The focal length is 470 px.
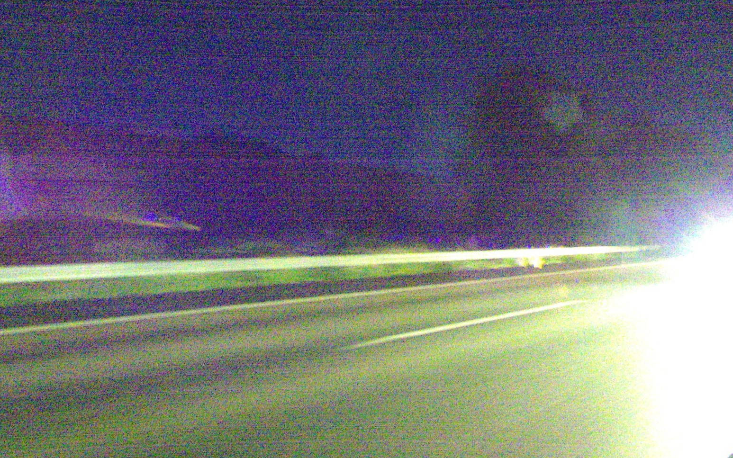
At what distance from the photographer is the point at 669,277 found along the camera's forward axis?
1584 centimetres

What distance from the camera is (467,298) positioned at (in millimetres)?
10773

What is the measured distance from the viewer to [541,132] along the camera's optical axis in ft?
90.7

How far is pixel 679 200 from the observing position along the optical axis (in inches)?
1952

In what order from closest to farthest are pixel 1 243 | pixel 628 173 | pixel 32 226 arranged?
pixel 1 243, pixel 32 226, pixel 628 173

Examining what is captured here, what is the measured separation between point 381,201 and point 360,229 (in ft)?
6.73

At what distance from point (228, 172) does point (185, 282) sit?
5482 mm

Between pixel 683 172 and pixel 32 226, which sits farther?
pixel 683 172

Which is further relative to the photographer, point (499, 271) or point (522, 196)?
point (522, 196)

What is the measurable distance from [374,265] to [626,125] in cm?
3660

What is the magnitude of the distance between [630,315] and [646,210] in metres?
52.1

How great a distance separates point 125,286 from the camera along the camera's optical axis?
11422 millimetres

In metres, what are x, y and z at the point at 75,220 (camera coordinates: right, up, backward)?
(-9.42, 0.27, -15.03)

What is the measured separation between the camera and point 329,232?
20980mm

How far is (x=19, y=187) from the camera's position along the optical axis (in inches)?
557

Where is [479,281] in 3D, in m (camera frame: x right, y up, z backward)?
(3.45, -1.54, -14.48)

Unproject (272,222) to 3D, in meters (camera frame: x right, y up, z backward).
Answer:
(-3.95, 0.25, -19.68)

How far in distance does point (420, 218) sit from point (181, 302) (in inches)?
704

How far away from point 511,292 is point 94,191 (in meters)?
13.4

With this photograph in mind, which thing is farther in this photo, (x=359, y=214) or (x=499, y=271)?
(x=359, y=214)

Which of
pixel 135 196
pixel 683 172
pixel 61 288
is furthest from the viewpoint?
pixel 683 172

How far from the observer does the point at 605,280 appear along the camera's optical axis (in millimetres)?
15015

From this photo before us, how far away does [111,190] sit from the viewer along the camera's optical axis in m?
15.8
